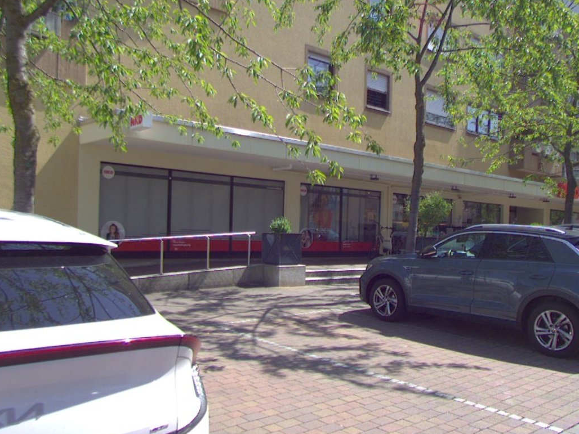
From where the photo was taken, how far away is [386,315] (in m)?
8.70

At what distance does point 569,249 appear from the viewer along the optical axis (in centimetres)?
690

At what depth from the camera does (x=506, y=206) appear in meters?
25.3

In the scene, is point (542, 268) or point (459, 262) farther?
point (459, 262)

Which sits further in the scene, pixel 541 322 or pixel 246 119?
pixel 246 119

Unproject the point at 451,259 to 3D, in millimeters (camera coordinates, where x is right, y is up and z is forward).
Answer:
(2306, -581, 7945)

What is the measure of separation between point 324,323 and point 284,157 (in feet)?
21.7

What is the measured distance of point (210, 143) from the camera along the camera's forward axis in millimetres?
12638

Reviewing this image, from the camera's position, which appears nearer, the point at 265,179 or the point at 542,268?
the point at 542,268

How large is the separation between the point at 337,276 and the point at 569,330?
7226 millimetres

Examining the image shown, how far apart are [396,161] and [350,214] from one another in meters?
3.44

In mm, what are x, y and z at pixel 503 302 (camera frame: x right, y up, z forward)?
(2804, -1077, 7301)

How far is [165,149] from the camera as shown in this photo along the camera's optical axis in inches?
537

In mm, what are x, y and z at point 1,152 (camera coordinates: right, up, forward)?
(-6026, 1291, 11729)

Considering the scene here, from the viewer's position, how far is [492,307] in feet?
24.4

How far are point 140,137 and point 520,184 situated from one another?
51.8ft

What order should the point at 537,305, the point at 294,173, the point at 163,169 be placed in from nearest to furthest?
the point at 537,305 → the point at 163,169 → the point at 294,173

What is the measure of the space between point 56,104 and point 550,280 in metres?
9.46

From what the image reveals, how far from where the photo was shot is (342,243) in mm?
18585

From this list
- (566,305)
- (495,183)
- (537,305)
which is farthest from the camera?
(495,183)

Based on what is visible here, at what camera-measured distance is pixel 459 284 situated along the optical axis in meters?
7.80

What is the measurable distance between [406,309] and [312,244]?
9.22 m

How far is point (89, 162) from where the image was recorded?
12.9 meters
